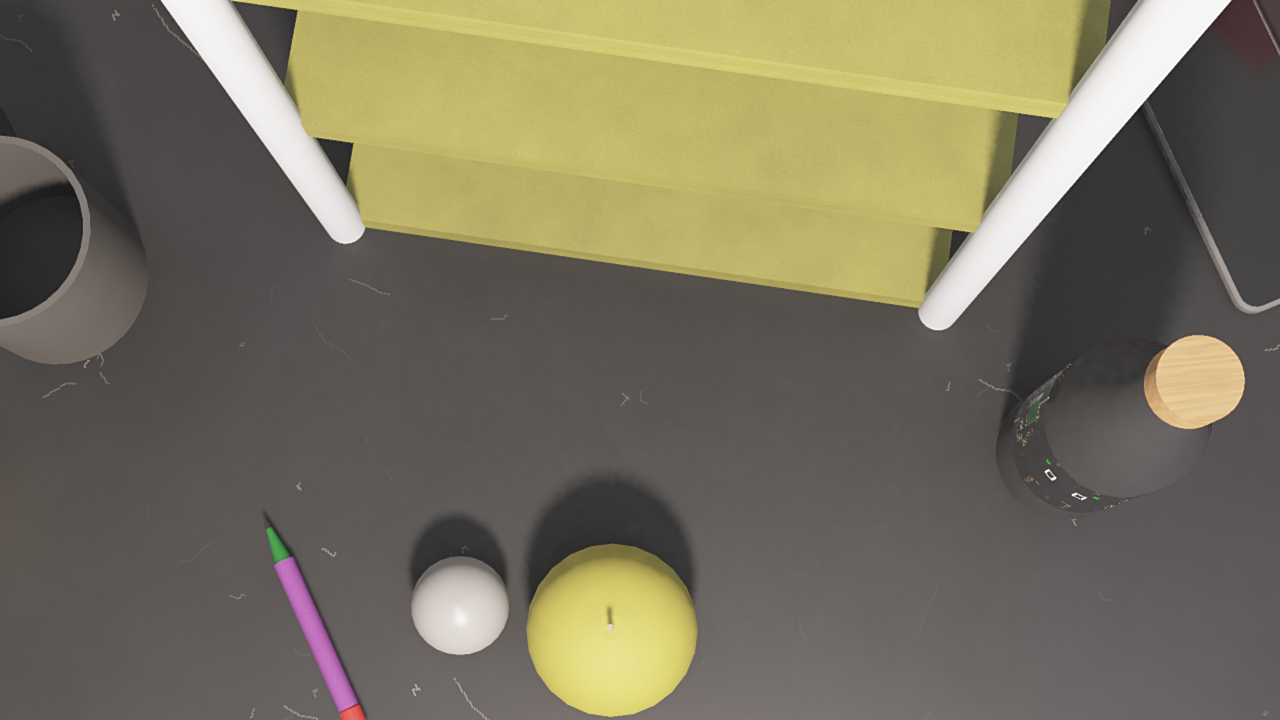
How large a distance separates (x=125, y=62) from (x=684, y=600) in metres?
0.37

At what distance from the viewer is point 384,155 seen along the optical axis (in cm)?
91.7

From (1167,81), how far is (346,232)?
1.260ft

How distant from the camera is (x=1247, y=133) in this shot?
0.93m

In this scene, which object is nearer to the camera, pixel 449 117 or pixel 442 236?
pixel 449 117

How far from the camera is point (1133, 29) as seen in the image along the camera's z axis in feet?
1.69

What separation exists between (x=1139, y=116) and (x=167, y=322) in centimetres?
46.0

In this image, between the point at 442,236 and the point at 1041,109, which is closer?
the point at 1041,109

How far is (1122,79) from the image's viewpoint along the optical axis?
1.774 ft

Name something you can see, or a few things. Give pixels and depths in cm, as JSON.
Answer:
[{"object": "bottle", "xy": [1116, 424], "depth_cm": 73.9}]

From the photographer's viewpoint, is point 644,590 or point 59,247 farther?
point 59,247

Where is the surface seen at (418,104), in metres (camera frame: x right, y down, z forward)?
(-0.084, -0.096, 0.758)

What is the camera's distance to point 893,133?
2.478 ft

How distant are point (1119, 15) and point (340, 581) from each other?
446mm

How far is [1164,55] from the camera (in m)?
0.51

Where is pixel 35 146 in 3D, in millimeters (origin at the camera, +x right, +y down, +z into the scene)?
(-251, -89, 834)

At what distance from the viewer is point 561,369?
0.92m

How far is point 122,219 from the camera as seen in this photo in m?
0.90
